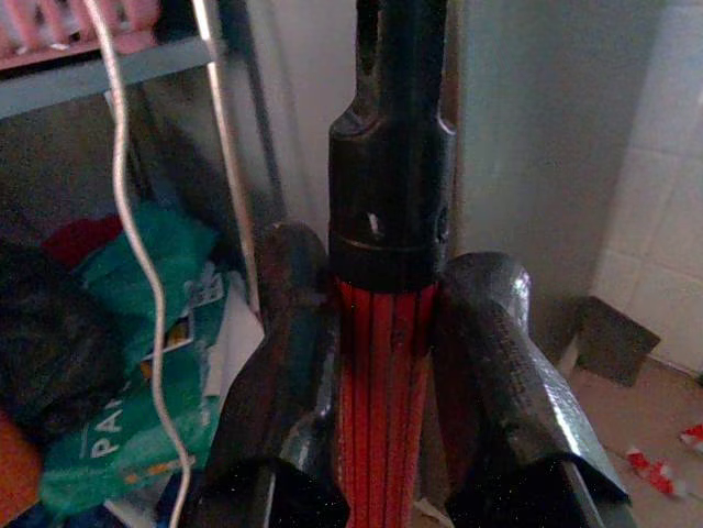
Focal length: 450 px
I need the actual distance from the point at (x=680, y=187) to the point at (x=604, y=252), not the on-screen one.
Answer: About 19.2 cm
Tell me the distance between the point at (x=625, y=176) and the point at (x=393, y=284).
Answer: About 94.8 cm
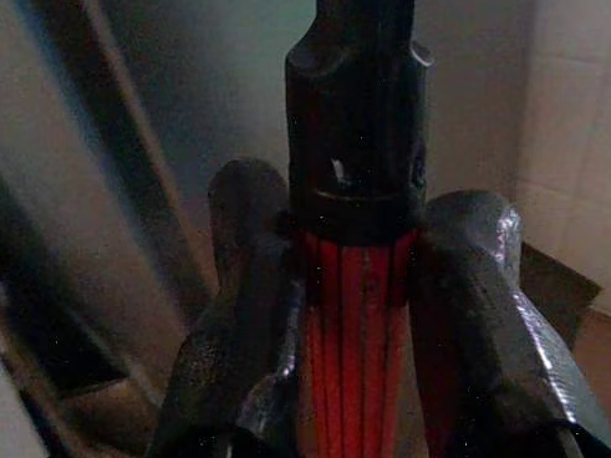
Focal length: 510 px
I need the actual distance from the point at (x=346, y=182) to the point at (x=367, y=259), not the on-screen one.
Answer: About 1.5 cm
Tell me the distance between the point at (x=69, y=31) and the point at (x=322, y=107).
Answer: About 16.6 cm
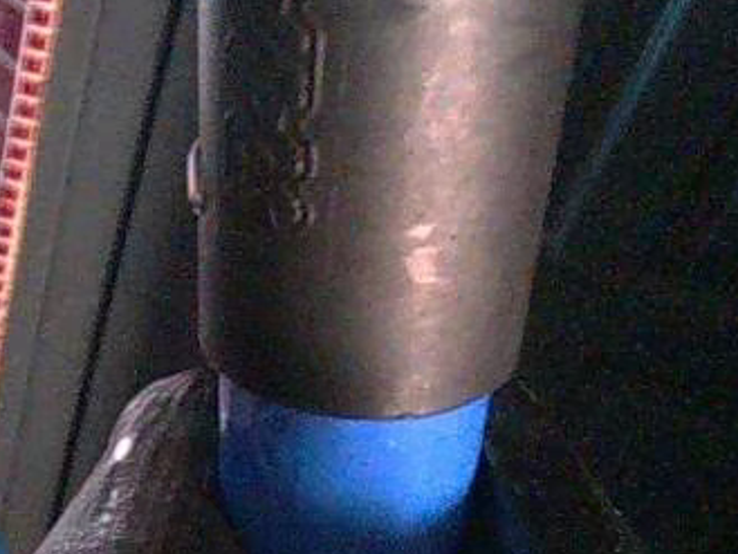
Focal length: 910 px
I need the actual distance from the point at (x=413, y=63) to the point at (x=10, y=418), not the on-screen one.
Answer: About 87.3 cm
Tell me the distance between the point at (x=14, y=227) and the point at (x=162, y=463).
Answer: About 73.0 cm
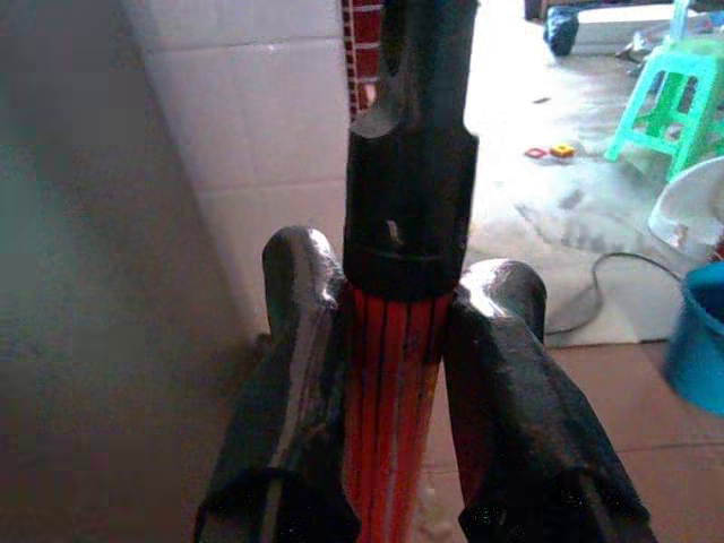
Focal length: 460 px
I need the actual distance from the point at (x=454, y=177) to the point at (x=722, y=295), not the on-screen one.
Answer: About 110.2 cm
Tell me the distance between the point at (x=209, y=97) and the point at (x=635, y=317).
Answer: About 102.9 cm
